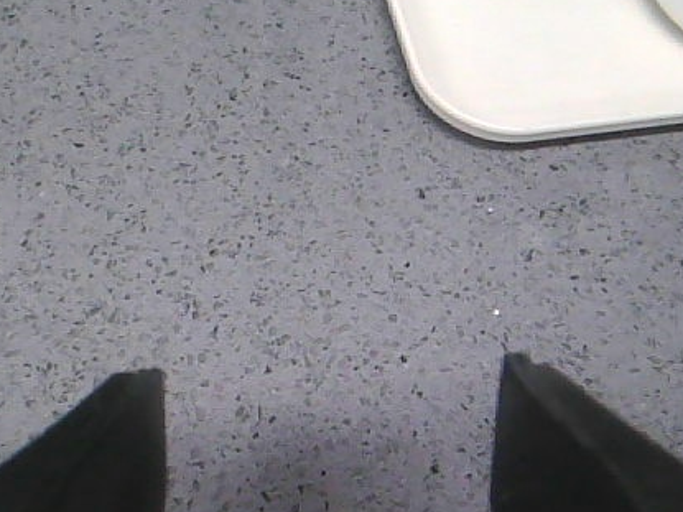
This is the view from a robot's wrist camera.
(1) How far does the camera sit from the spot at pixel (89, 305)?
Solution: 240 mm
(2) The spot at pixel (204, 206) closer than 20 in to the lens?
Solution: yes
